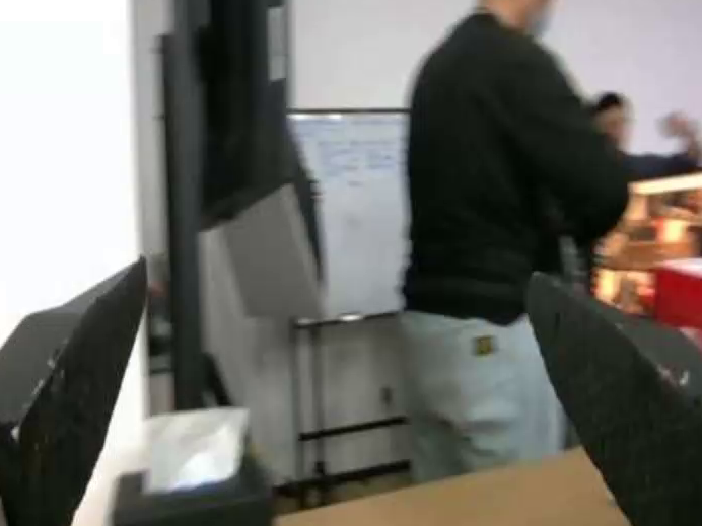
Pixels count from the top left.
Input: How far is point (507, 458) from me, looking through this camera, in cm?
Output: 123.6 centimetres
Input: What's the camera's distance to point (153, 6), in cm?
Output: 268.1 centimetres
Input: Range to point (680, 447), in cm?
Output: 9.0 centimetres
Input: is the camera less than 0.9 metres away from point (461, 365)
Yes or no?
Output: No
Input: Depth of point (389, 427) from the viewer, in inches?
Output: 125.6 inches
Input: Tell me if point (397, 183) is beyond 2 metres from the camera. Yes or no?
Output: Yes
